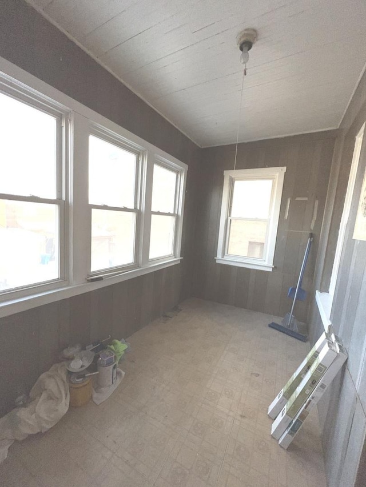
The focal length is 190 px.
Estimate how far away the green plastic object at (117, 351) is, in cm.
172.1
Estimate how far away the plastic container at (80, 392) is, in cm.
135.8
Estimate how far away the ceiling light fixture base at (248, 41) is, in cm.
122.9
